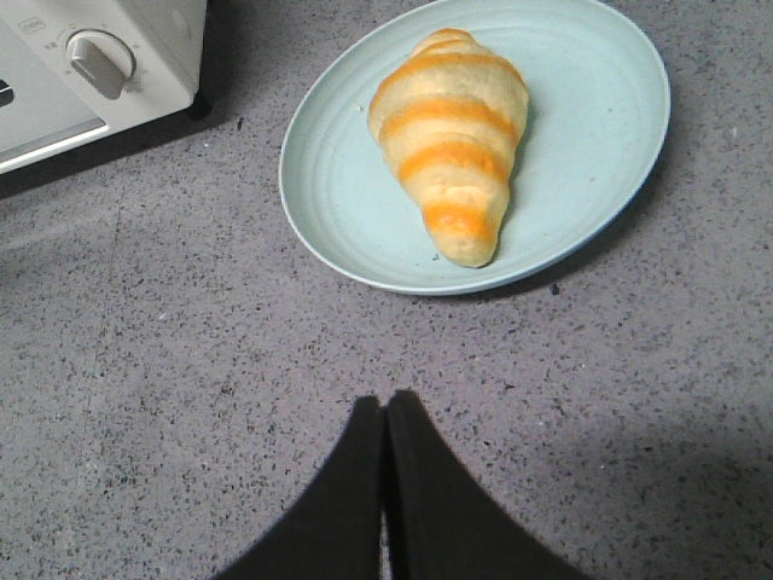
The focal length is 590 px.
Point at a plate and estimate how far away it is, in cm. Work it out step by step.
Position in the image: (592, 69)
Edge pixels: (283, 147), (660, 147)
Span in pixels = 660 - 283 = 377 px
Real span: about 19.5 cm
Distance = focal length * real span / span in pixels = 590 * 19.5 / 377 = 30.5 cm
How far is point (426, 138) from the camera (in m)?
0.283
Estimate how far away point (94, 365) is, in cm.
33.3
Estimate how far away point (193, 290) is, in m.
0.339
